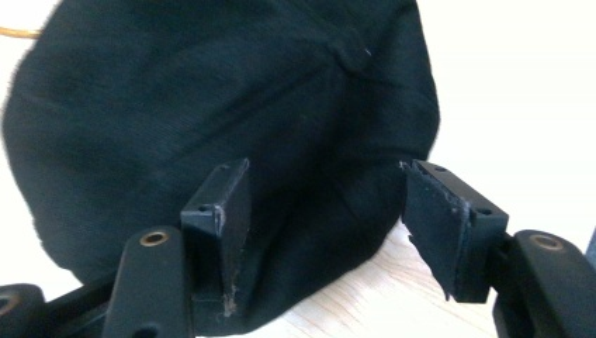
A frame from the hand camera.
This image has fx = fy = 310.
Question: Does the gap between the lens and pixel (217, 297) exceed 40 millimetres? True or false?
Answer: True

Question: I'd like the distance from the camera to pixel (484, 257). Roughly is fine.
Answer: 7 centimetres

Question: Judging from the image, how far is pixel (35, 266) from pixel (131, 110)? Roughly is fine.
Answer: 13 centimetres

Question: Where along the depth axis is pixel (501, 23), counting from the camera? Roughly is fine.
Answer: 24 centimetres

